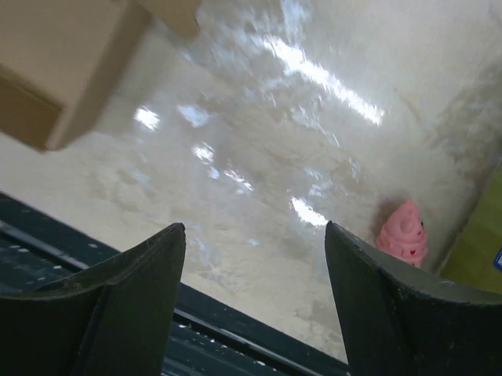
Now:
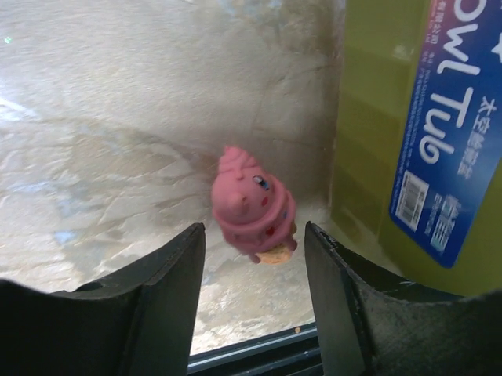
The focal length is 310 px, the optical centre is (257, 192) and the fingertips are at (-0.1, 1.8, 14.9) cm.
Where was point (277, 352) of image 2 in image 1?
out of view
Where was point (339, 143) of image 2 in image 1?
[466, 229]
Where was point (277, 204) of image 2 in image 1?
[423, 239]
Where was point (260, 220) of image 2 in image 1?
[410, 242]
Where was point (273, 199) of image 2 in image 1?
[421, 235]
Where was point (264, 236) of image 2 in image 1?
[408, 253]
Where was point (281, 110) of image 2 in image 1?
[437, 199]
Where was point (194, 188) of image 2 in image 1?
[369, 215]
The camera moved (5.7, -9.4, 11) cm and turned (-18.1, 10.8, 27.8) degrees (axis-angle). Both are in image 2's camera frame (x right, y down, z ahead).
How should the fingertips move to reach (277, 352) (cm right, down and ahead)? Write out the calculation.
Match in image 1: out of view, so can't triangulate
Depth by eye ≈ 28.1 cm
Right of the camera = (x - centre x) * depth / focal length = (277 - 257) * 28.1 / 310 = 1.8 cm
Down from the camera = (y - centre y) * depth / focal length = (352 - 192) * 28.1 / 310 = 14.5 cm
From the fingertips = (right, down, depth) - fingertips = (1.8, 14.5, 28.1) - (-0.1, 1.8, 14.9) = (1.9, 12.7, 13.2) cm
Is that point where the fingertips would close? no
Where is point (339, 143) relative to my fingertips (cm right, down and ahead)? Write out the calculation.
Match in image 1: (466, 229)
Lens distortion: small
With the camera's turn undone = (466, 229) rotated by (18.1, -10.8, -27.8) degrees = (371, 50)
Shift in y = 50 - 143 = -93 px
Pixels from centre = 50 - 192 = -142 px
Depth = (focal length * move down - pixels from centre * move ahead) / shift = (310 * (-9.4) - (-142) * 11) / (-93) = (-2914 - (-1562)) / (-93) = -1352 / (-93) = 14.5 cm
Right of the camera = (x - centre x) * depth / focal length = (339 - 257) * 14.5 / 310 = 3.8 cm
Down from the camera = (y - centre y) * depth / focal length = (143 - 192) * 14.5 / 310 = -2.3 cm
From the fingertips = (right, down, depth) - fingertips = (3.8, -2.3, 14.5) - (-0.1, 1.8, 14.9) = (3.9, -4.1, -0.4) cm
Is that point where the fingertips would close? no
